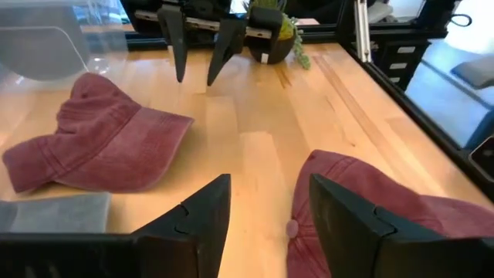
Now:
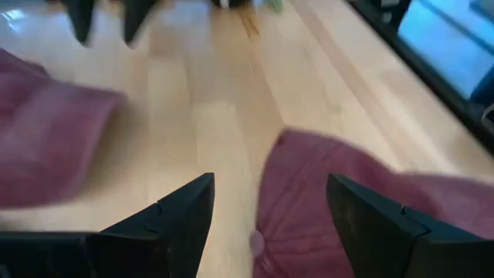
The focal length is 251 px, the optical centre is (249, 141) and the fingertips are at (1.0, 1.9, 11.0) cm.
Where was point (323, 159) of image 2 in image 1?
[342, 170]
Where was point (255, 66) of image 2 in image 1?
[287, 108]
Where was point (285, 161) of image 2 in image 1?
[316, 169]
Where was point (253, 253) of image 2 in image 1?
[289, 237]
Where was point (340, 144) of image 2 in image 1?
[356, 159]
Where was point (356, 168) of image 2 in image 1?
[367, 178]
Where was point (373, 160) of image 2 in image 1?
[380, 173]
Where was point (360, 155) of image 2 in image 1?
[370, 168]
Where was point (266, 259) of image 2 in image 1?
[299, 239]
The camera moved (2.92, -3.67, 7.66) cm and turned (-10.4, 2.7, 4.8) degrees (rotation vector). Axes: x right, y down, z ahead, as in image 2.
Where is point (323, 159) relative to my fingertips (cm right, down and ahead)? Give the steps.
Same point in image 1: (342, 170)
Lens distortion: small
Corrected for the turn = (342, 170) rotated by (10.4, -2.7, -4.8) degrees = (329, 117)
Shift in y = 117 - 159 = -42 px
Pixels from centre = 117 - 141 = -24 px
Depth = (focal length · move down - pixels from centre · move ahead) / shift = (251 · (-3.67) - (-24) · 7.66) / (-42) = (-921.17 - (-183.84)) / (-42) = -737.33 / (-42) = 17.6 cm
Right of the camera = (x - centre x) · depth / focal length = (323 - 249) · 17.6 / 251 = 5.2 cm
Down from the camera = (y - centre y) · depth / focal length = (159 - 141) · 17.6 / 251 = 1.3 cm
From the fingertips = (right, down, depth) - fingertips = (5.2, 1.3, 17.6) - (1.0, 1.9, 11.0) = (4.2, -0.6, 6.6) cm
Between the fingers? no
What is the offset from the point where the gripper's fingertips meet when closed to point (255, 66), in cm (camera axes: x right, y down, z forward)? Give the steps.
Same point in image 1: (287, 108)
Lens distortion: small, but the point shifts too little to triangulate reliably
Depth by eye ≈ 32.4 cm
Right of the camera = (x - centre x) · depth / focal length = (255 - 249) · 32.4 / 251 = 0.8 cm
Down from the camera = (y - centre y) · depth / focal length = (66 - 141) · 32.4 / 251 = -9.7 cm
From the fingertips = (right, down, depth) - fingertips = (0.8, -9.7, 32.4) - (1.0, 1.9, 11.0) = (-0.2, -11.6, 21.4) cm
Between the fingers? no
